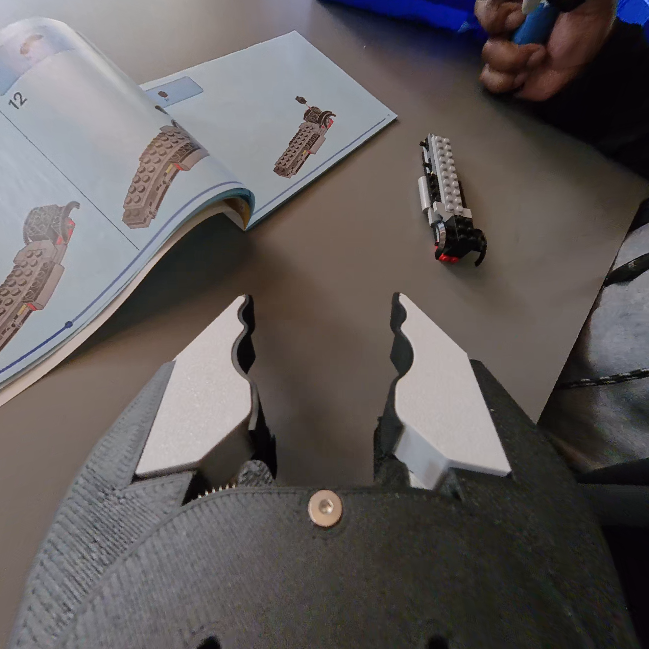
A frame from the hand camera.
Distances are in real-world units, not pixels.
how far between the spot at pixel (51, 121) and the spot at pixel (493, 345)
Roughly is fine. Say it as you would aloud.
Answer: twenty-eight centimetres
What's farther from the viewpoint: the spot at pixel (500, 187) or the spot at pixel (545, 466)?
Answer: the spot at pixel (500, 187)
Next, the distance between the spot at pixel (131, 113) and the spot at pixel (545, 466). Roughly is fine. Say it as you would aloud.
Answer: twenty-one centimetres
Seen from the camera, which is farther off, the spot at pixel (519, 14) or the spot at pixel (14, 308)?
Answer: the spot at pixel (519, 14)
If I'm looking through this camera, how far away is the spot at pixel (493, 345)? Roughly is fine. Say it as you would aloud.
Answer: nineteen centimetres
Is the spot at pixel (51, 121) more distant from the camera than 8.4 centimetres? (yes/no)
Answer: yes
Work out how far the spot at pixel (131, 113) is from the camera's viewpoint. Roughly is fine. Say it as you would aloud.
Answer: thirteen centimetres
